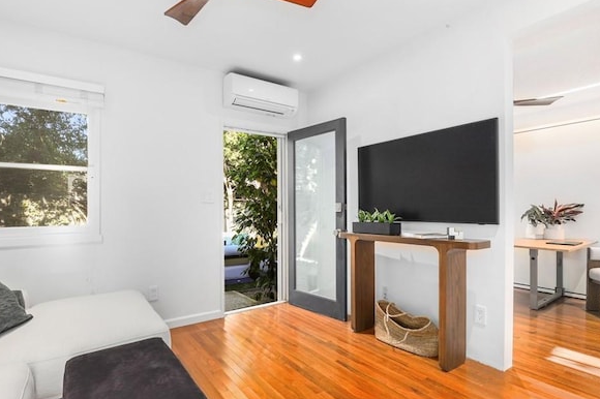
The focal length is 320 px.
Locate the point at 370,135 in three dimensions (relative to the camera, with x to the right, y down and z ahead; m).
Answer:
(0.69, -0.62, 3.22)

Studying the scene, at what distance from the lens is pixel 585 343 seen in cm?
271

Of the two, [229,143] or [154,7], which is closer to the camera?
[154,7]

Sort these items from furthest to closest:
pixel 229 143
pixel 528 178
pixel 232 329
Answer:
pixel 229 143 → pixel 528 178 → pixel 232 329

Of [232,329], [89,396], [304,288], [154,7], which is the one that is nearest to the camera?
[89,396]

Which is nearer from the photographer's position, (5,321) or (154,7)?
(5,321)

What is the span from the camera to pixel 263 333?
9.42 feet

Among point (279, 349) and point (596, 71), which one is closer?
point (279, 349)

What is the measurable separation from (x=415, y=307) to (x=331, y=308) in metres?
0.85

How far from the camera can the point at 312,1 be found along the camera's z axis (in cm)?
188

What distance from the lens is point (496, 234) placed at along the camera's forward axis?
2.30 metres

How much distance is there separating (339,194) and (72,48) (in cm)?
267

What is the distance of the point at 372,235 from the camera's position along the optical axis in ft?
8.92

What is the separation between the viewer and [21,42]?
8.06 ft

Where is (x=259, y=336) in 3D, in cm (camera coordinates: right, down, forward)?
(-36, 121, 280)

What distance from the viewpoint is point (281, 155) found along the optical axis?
4.06m

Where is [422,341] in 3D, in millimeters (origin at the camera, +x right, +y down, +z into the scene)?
(921, 1075, 2439)

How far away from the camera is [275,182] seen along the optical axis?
14.2ft

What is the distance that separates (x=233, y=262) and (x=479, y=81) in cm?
396

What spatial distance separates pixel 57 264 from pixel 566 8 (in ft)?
13.0

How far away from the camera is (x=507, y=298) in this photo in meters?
2.26

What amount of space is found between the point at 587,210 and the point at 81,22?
223 inches

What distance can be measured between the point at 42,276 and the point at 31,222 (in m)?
0.44
